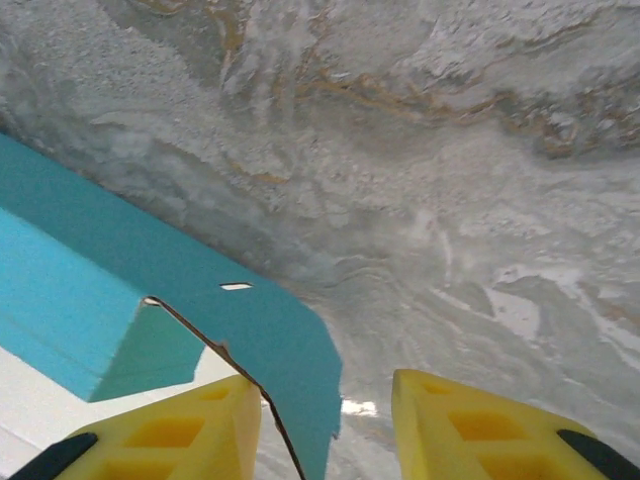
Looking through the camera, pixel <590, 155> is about 206 millimeters away.
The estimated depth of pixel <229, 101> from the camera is 220 millimeters.
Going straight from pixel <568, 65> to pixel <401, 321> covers 162 millimeters.
